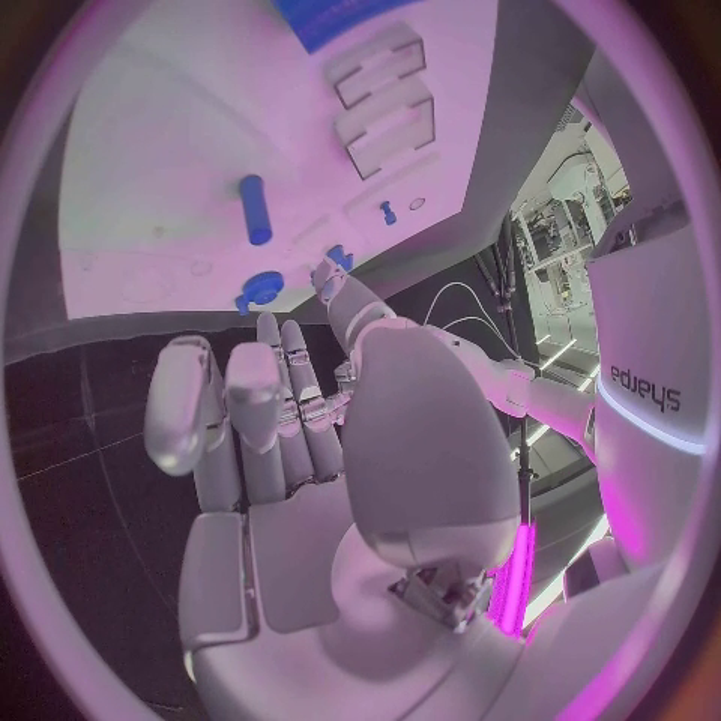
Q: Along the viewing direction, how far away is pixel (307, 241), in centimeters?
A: 22.2cm
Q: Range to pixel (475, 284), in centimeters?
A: 64.1cm
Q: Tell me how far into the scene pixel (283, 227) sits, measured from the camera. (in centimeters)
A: 18.4cm
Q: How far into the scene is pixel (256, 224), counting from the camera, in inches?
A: 4.2in
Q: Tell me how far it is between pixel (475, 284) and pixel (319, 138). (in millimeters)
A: 716mm
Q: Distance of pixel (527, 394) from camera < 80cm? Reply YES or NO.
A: YES
